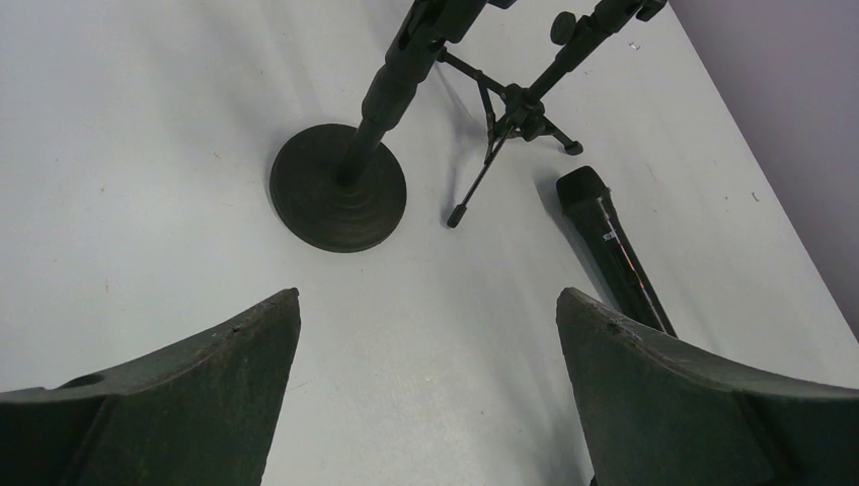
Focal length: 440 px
[request] Is the black mic at x=613, y=248 left or right of the robot hand?
1. left
2. right
[reply] 2
